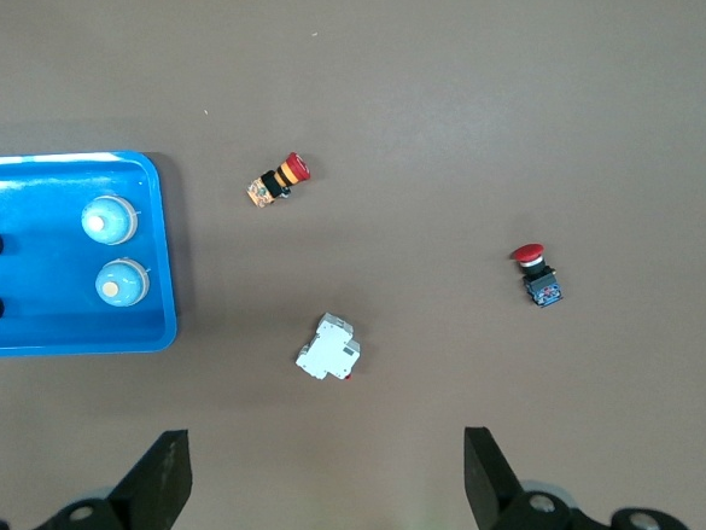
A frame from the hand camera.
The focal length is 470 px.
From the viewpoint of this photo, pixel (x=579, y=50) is 56.8 cm away.
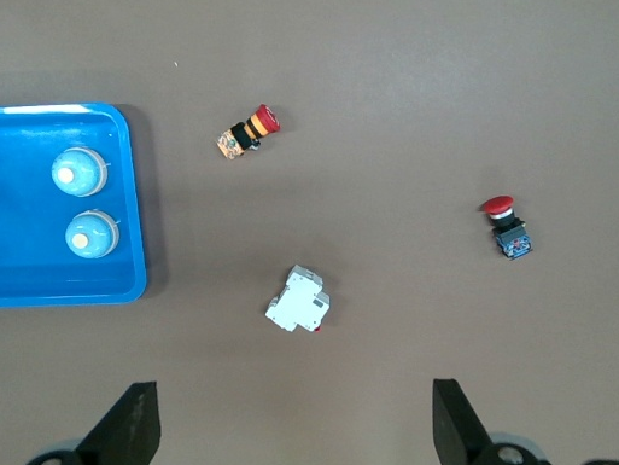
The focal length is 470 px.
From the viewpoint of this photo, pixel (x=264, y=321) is 66.8 cm away.
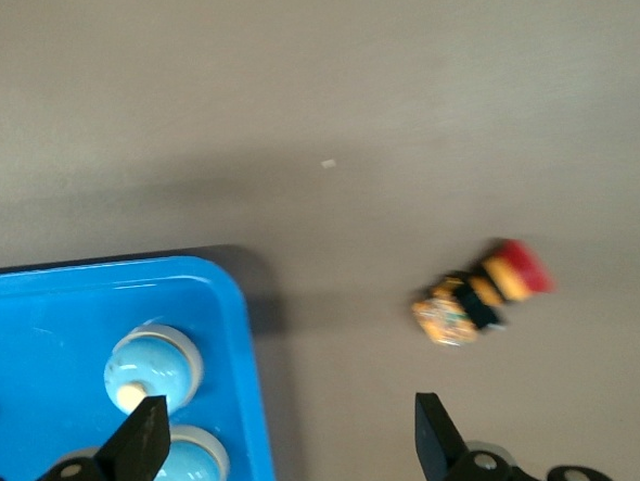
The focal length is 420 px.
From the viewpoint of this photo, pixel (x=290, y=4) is 25.2 cm away.
